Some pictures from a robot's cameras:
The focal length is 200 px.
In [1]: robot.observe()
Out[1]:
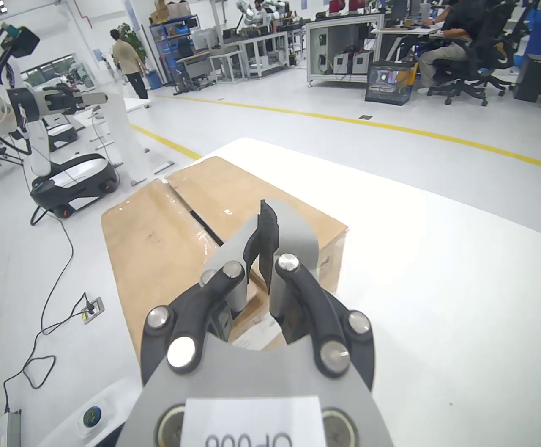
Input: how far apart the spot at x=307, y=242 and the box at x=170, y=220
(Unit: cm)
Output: 25.3
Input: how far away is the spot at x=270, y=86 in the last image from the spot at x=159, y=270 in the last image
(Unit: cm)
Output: 450.4
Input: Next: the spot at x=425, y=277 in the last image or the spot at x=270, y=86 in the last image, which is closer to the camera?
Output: spot at x=425, y=277 in the last image
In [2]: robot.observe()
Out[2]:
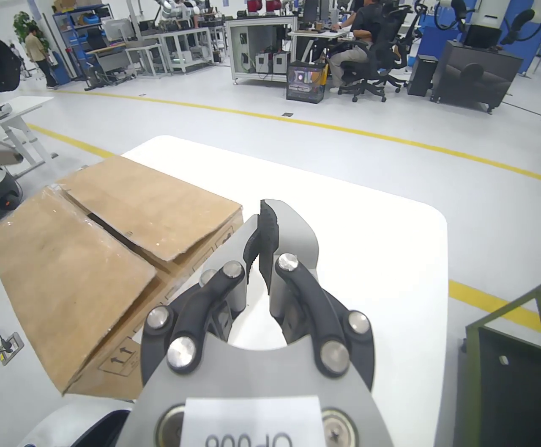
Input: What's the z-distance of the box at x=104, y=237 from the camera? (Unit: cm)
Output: 24.7
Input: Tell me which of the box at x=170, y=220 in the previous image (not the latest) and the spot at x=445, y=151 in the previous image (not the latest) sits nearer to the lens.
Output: box at x=170, y=220 in the previous image (not the latest)
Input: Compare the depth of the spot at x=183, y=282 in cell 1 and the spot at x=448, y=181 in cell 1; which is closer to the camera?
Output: spot at x=183, y=282 in cell 1
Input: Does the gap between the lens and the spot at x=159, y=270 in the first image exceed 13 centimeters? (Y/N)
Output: Y
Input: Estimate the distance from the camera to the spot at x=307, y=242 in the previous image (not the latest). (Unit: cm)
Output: 10.2
